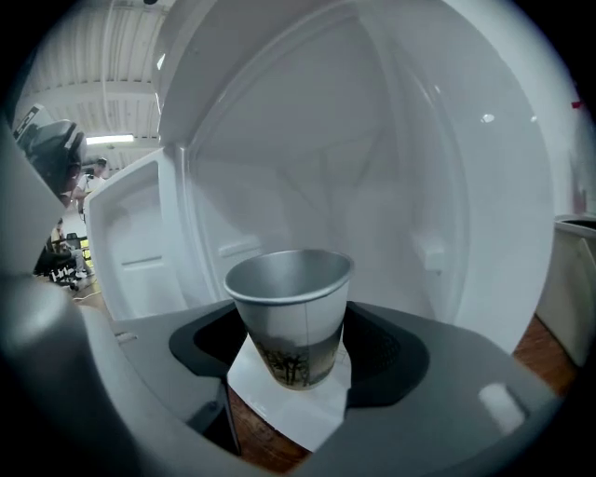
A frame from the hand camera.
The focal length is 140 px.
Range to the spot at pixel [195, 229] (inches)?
6.8 in
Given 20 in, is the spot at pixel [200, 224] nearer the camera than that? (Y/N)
Y
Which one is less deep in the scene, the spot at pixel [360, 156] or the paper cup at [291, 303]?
the paper cup at [291, 303]
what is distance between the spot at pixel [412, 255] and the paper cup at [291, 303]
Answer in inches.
7.6 in
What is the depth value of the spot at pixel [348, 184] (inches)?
7.9 in
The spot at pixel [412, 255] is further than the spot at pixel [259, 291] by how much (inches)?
2.8 in
